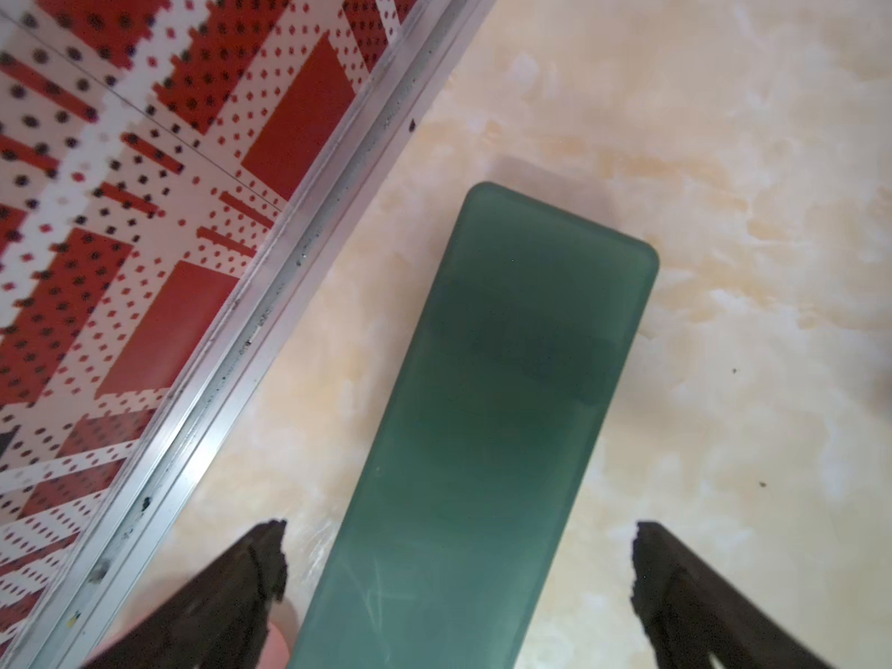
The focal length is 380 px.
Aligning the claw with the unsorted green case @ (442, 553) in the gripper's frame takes 0.1 in left and 1.1 in down.
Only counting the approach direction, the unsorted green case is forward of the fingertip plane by 0.6 in.
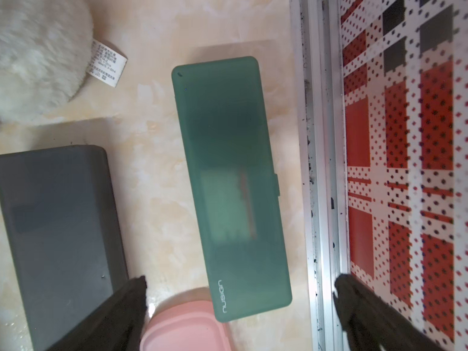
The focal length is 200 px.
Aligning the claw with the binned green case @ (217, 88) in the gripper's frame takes 0.7 in left and 3.0 in up.
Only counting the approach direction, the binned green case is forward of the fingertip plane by 4.5 in.
